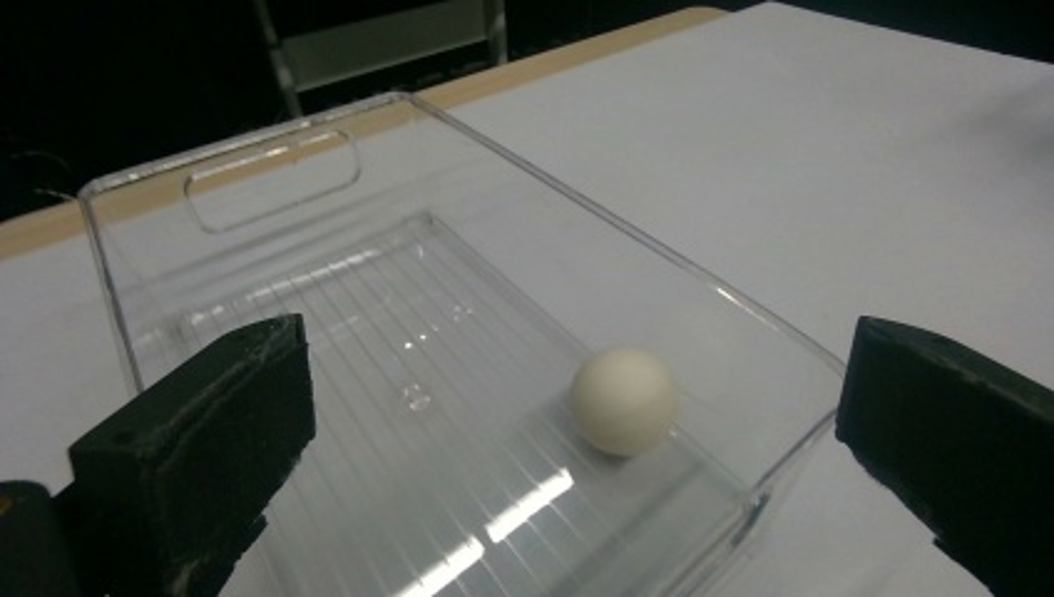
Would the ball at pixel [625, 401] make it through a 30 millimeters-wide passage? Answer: No
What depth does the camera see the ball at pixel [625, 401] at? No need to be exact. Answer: 7 inches
